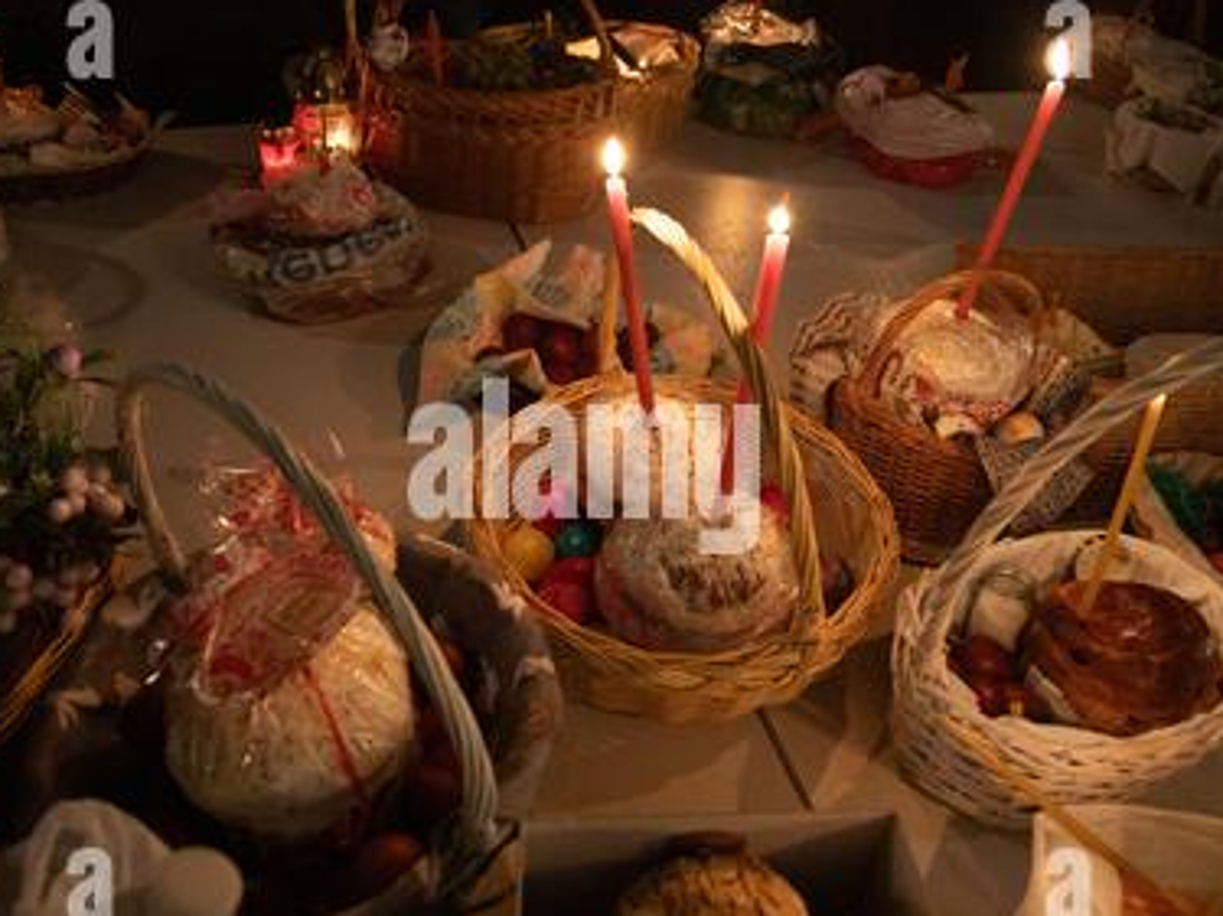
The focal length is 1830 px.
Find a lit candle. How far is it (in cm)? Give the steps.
Location: (761, 321)
Opposite edges: (725, 493), (784, 206)
Apparent size = sqrt((784 - 725)^2 + (493 - 206)^2) = 293 px
True size: about 19.1 cm
Distance = focal length * true size / apparent size = 1830 * 19.1 / 293 = 119.3 cm
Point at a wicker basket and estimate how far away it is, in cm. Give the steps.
Location: (425, 666)
Opposite edges: (177, 366), (451, 914)
Apparent size = sqrt((451 - 177)^2 + (914 - 366)^2) = 613 px
True size: about 34.1 cm
Distance = focal length * true size / apparent size = 1830 * 34.1 / 613 = 101.8 cm
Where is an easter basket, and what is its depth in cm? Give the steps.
Location: (409, 620)
Opposite edges: (122, 444), (507, 842)
Apparent size = sqrt((507 - 122)^2 + (842 - 444)^2) = 554 px
True size: about 32.8 cm
Distance = focal length * true size / apparent size = 1830 * 32.8 / 554 = 108.3 cm
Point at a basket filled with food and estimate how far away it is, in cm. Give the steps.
Location: (304, 705)
Opposite edges: (122, 399), (468, 894)
Apparent size = sqrt((468 - 122)^2 + (894 - 399)^2) = 604 px
True size: about 36.8 cm
Distance = focal length * true size / apparent size = 1830 * 36.8 / 604 = 111.5 cm
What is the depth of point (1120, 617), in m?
1.217
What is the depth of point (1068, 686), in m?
1.205
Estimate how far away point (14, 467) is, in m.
1.205
